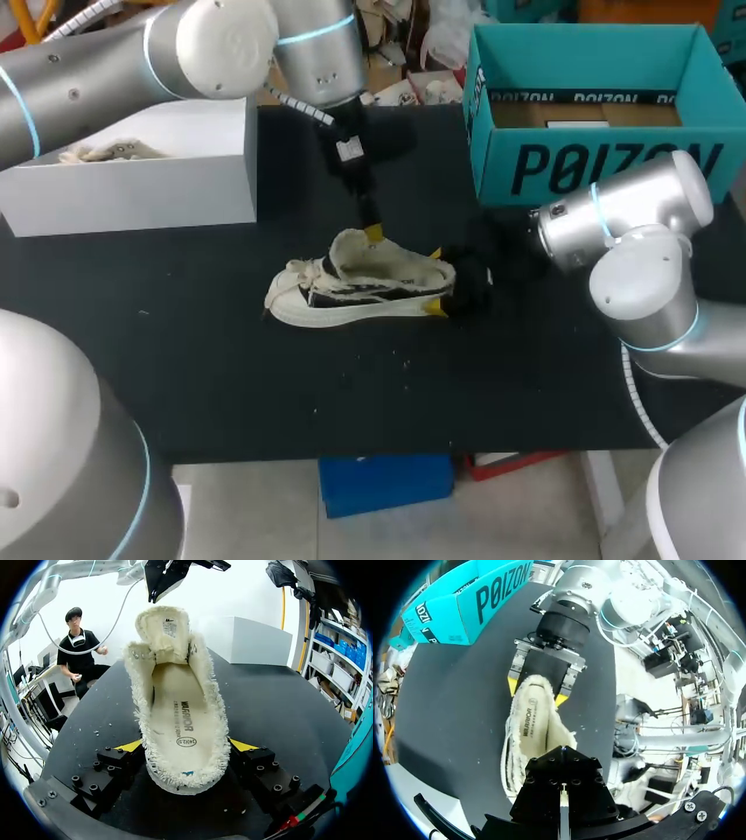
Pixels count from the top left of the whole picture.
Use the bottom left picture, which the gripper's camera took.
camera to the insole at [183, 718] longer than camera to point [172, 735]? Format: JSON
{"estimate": true}
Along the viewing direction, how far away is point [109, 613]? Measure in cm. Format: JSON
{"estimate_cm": 101.5}
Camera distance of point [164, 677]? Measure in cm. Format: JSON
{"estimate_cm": 17.0}
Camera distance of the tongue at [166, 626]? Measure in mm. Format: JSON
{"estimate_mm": 137}
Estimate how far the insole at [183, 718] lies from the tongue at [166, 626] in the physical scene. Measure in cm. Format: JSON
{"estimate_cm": 11.5}
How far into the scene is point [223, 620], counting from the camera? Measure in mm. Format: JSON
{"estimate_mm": 312}
